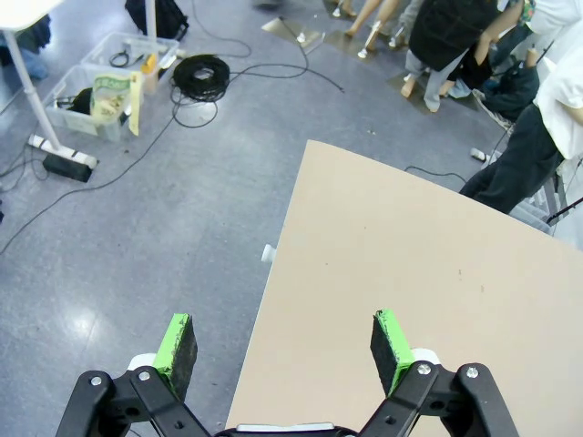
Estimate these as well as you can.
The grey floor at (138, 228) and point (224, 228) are 0.4 meters apart.
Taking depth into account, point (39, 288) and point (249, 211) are 1.0 meters apart.
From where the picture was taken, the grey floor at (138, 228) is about 1.3 meters away.
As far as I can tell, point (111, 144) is 1.4 meters from the camera.
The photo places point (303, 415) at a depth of 0.4 meters.
